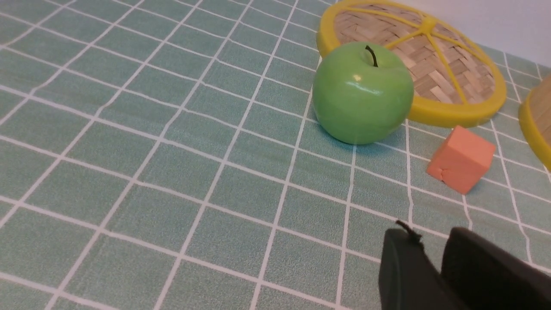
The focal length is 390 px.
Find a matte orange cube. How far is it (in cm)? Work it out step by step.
Location: (460, 159)
Edges: (447, 185), (477, 135)
Apparent span = sqrt((477 - 447)^2 + (185 - 135)^2) = 58 px
Actual span ≈ 4.7 cm
Distance from the camera = focal length * actual span / apparent span = 390 * 4.7 / 58 = 31.6 cm
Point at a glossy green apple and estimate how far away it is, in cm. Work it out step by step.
Location: (361, 93)
Edges: (348, 143), (375, 44)
Apparent span = sqrt((375 - 348)^2 + (143 - 44)^2) = 103 px
Actual span ≈ 8.1 cm
Distance from the camera = focal length * actual span / apparent span = 390 * 8.1 / 103 = 30.7 cm
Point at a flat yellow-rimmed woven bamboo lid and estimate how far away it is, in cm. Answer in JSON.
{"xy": [434, 60], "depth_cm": 40.4}
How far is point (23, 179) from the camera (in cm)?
23.3
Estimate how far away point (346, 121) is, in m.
0.30
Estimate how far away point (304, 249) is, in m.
0.25
